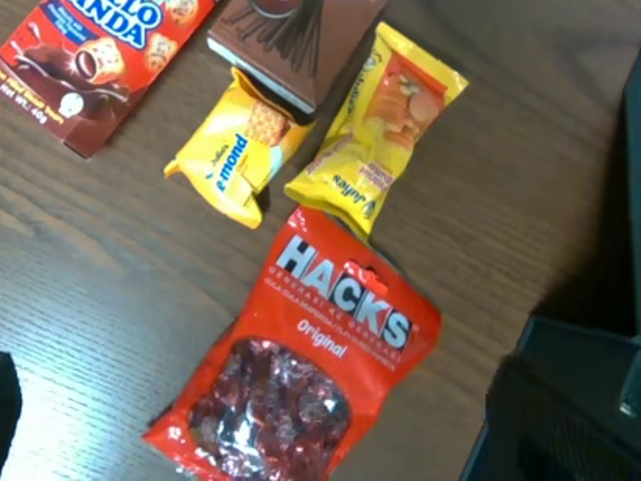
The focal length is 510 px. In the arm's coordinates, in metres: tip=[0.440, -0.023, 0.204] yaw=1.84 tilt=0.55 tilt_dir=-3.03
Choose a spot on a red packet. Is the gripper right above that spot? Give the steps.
Red packet: at (333, 332)
Where the gripper would land: (213, 285)
Error right in the picture ≈ 0.065 m
Error up in the picture ≈ -0.023 m
Picture right, in the arm's axes = (cos(yaw), sin(yaw)) = (cos(1.84), sin(1.84)) = (-0.266, 0.964)
Picture up, in the arm's axes = (-sin(yaw), cos(yaw)) = (-0.964, -0.266)
Move = error right × picture right + error up × picture up = 0.065 × (-0.266, 0.964) + (-0.023) × (-0.964, -0.266) = (0.005, 0.069) m
New position = tip + move = (0.440, -0.023) + (0.005, 0.069) = (0.445, 0.046) m
Distance to move = √(0.005² + 0.069²) = 0.069 m
Lined up (within 0.02 m)? 0.069 ≥ 0.02, so no
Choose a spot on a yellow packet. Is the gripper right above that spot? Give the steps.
Yellow packet: at (406, 86)
Where the gripper would land: (213, 285)
Error right in the picture ≈ 0.108 m
Error up in the picture ≈ 0.116 m
Picture right, in the arm's axes = (cos(yaw), sin(yaw)) = (cos(1.84), sin(1.84)) = (-0.266, 0.964)
Picture up, in the arm's axes = (-sin(yaw), cos(yaw)) = (-0.964, -0.266)
Move = error right × picture right + error up × picture up = 0.108 × (-0.266, 0.964) + 0.116 × (-0.964, -0.266) = (-0.141, 0.073) m
New position = tip + move = (0.440, -0.023) + (-0.141, 0.073) = (0.299, 0.050) m
Distance to move = √((-0.141)² + 0.073²) = 0.159 m
Lined up (within 0.02 m)? 0.159 ≥ 0.02, so no
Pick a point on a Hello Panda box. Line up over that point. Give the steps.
Hello Panda box: at (75, 67)
Where the gripper would land: (213, 285)
Error right in the picture ≈ -0.077 m
Error up in the picture ≈ 0.117 m
Picture right, in the arm's axes = (cos(yaw), sin(yaw)) = (cos(1.84), sin(1.84)) = (-0.266, 0.964)
Picture up, in the arm's axes = (-sin(yaw), cos(yaw)) = (-0.964, -0.266)
Move = error right × picture right + error up × picture up = -0.077 × (-0.266, 0.964) + 0.117 × (-0.964, -0.266) = (-0.092, -0.105) m
New position = tip + move = (0.440, -0.023) + (-0.092, -0.105) = (0.348, -0.128) m
Distance to move = √((-0.092)² + (-0.105)²) = 0.140 m
Lined up before the move (within 0.02 m)? 0.140 ≥ 0.02, so no
